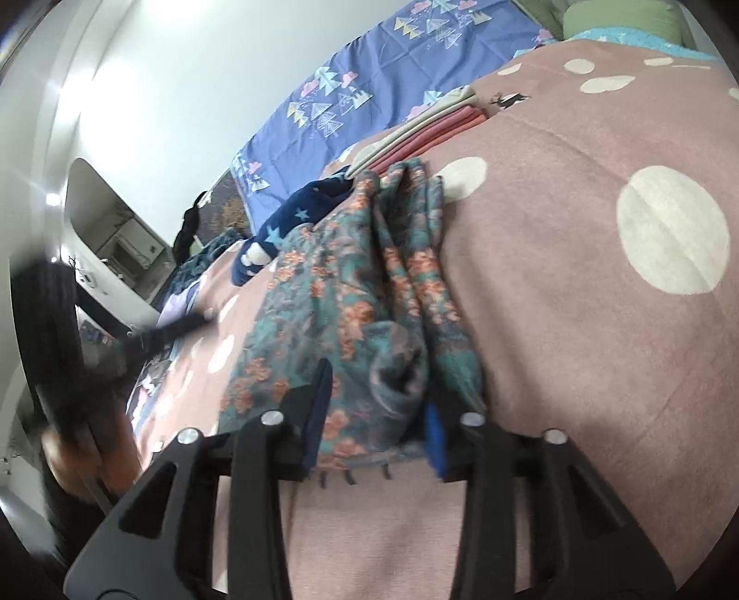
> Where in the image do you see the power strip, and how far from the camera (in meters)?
No power strip visible.
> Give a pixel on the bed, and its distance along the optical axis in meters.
column 601, row 323, 0.087 m
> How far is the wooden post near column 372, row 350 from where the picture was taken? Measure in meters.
Not found.
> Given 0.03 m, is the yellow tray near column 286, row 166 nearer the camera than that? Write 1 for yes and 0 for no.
Not in this picture.
